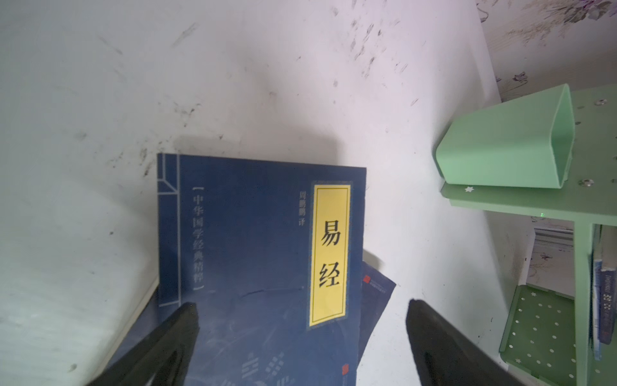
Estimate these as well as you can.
### What's the distance from the claw tips to the navy book at pixel (262, 224) in centimetres? No need to be exact.
5

